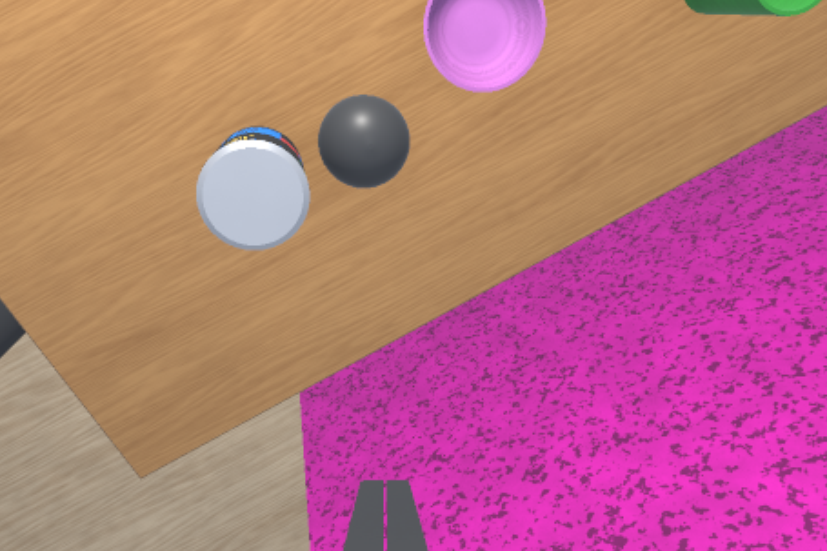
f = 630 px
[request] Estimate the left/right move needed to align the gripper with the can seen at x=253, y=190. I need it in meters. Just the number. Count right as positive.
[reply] -0.075
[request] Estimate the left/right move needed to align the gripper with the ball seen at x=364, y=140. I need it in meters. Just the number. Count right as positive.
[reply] -0.012
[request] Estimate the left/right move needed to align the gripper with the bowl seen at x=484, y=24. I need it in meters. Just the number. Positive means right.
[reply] 0.077
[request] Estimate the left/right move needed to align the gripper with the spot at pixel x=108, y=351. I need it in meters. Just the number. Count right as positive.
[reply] -0.219
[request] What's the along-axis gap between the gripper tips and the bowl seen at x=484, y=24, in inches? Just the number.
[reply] 14.5
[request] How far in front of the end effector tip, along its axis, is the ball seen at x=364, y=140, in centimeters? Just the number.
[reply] 29.2
